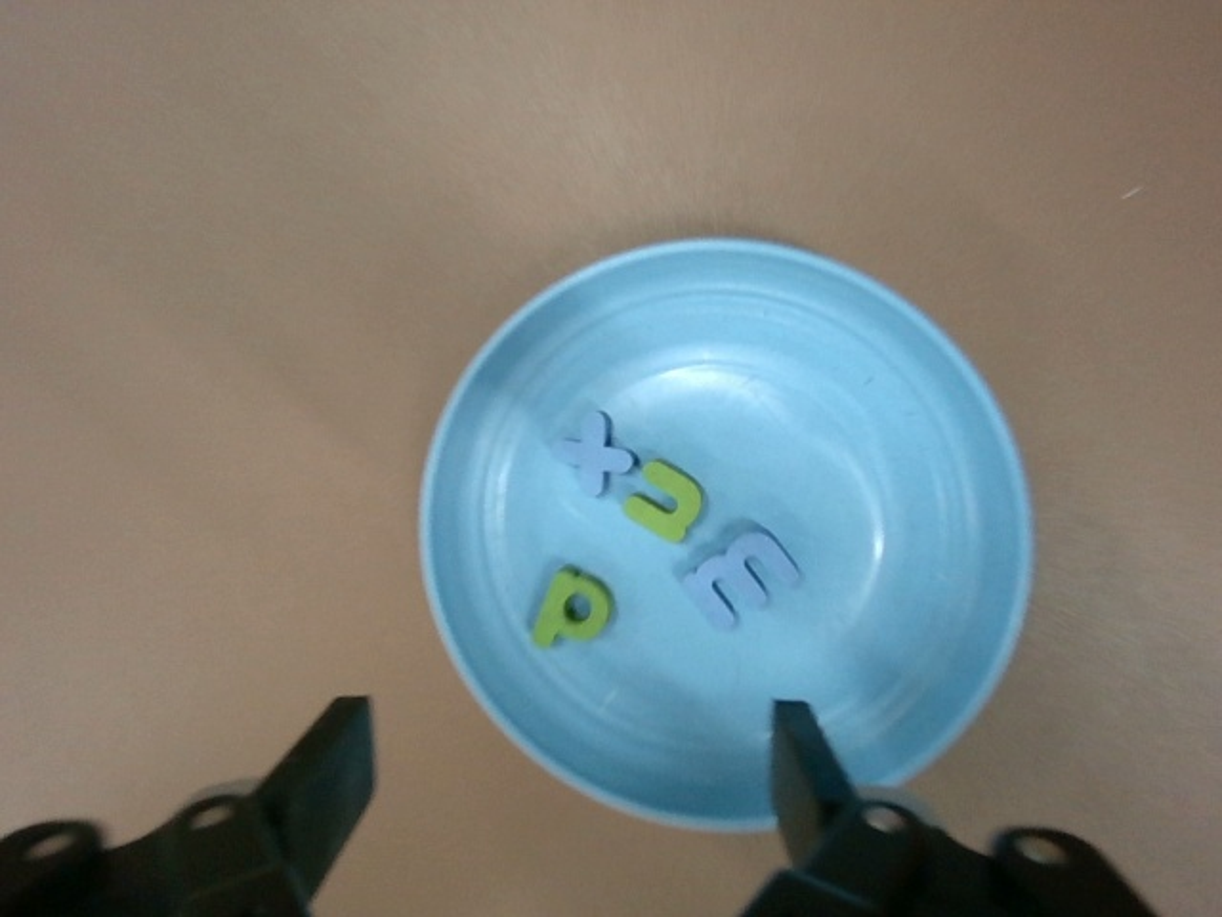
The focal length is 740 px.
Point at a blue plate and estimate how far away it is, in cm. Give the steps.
Position in the image: (898, 478)
Edge pixels: (437, 625), (1010, 436)
Size in pixels = √((1010 − 437)² + (625 − 436)²) = 603 px
True size ≈ 19.9 cm
Depth = focal length × true size ÷ size in pixels = 740 × 19.9 ÷ 603 = 24.4 cm
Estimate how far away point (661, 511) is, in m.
0.26
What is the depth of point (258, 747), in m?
0.32
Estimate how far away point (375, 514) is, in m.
0.29
